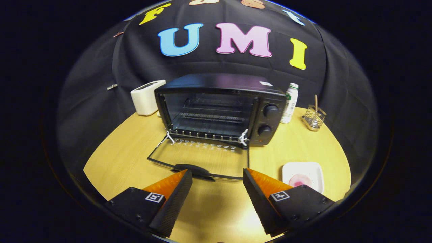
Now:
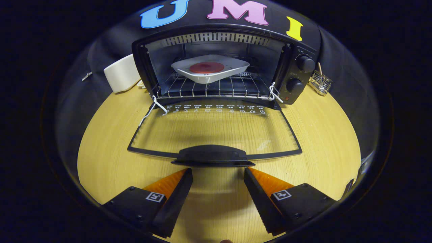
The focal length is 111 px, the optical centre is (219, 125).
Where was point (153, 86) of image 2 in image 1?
[168, 124]
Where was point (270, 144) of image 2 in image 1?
[236, 173]
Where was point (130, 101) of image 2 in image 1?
[150, 125]
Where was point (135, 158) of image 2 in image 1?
[148, 166]
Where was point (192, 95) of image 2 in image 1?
[190, 135]
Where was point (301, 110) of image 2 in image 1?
[280, 148]
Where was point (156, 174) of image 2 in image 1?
[159, 177]
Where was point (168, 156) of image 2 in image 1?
[169, 169]
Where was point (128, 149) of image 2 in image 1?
[145, 160]
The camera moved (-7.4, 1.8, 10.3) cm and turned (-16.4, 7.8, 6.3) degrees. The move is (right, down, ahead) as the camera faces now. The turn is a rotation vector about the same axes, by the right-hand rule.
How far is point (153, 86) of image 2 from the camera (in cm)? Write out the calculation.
In image 1: (168, 124)
Lens distortion: too large to triangulate
Depth by eye ≈ 16.9 cm
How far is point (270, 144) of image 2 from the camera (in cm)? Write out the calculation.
In image 1: (236, 173)
Lens distortion: too large to triangulate
Depth by eye ≈ 18.0 cm
